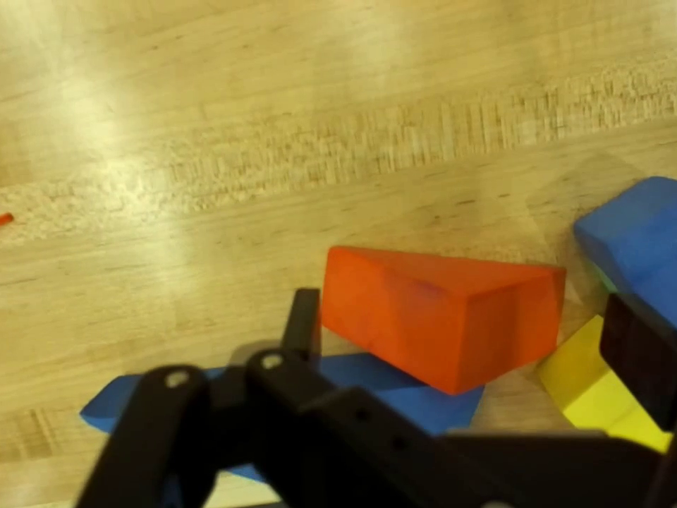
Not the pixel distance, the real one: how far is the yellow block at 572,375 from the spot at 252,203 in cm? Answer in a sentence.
The Euclidean distance from the yellow block at 572,375 to the spot at 252,203 measures 15.1 cm.

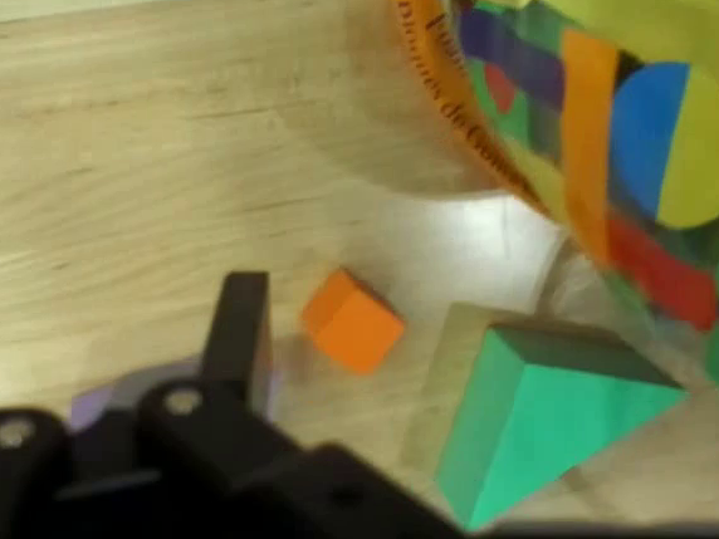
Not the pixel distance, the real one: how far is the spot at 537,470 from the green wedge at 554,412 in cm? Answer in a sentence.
The Euclidean distance from the spot at 537,470 to the green wedge at 554,412 measures 2.4 cm.

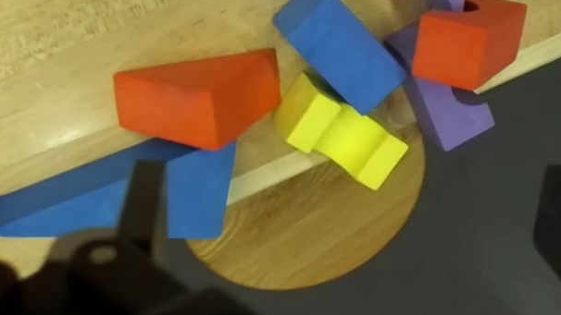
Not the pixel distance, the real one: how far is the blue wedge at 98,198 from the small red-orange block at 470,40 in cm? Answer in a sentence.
The Euclidean distance from the blue wedge at 98,198 to the small red-orange block at 470,40 measures 23.1 cm.

